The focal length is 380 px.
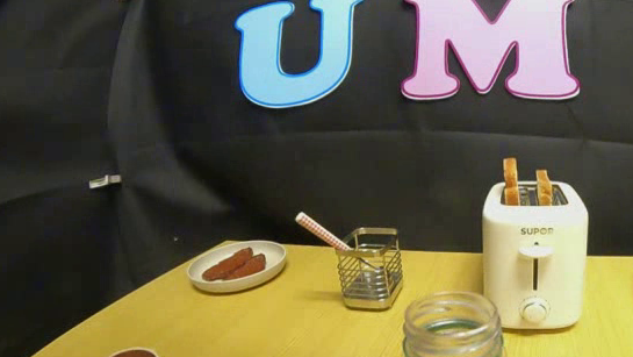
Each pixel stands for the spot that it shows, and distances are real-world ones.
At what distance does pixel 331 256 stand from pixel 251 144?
15.38 inches

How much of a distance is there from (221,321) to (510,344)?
420 millimetres

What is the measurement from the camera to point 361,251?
48.8 centimetres

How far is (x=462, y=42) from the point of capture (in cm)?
67.8

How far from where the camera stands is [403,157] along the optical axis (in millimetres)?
765

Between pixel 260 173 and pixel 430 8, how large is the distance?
0.57 m

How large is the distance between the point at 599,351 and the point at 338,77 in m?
0.75

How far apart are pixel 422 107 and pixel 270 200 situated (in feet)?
1.47

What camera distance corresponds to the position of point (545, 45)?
602 millimetres

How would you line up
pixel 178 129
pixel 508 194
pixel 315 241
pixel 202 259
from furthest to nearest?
1. pixel 178 129
2. pixel 315 241
3. pixel 202 259
4. pixel 508 194

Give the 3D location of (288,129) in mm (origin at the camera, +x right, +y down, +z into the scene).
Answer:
(-71, -129, 892)

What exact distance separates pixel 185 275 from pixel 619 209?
0.94m

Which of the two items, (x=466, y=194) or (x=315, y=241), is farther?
(x=315, y=241)

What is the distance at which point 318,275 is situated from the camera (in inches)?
26.17

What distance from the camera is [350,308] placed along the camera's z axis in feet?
1.69

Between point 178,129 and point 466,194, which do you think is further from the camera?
point 178,129

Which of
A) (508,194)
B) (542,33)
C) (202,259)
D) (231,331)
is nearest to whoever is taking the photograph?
(508,194)

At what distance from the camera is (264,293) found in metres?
0.62

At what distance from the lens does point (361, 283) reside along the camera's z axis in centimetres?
50.2

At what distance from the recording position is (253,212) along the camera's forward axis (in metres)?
1.00

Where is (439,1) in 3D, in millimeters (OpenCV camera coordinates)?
(205, -428, 690)

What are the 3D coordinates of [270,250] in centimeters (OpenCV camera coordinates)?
(-10.4, 16.6, 79.9)

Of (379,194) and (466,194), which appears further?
(379,194)
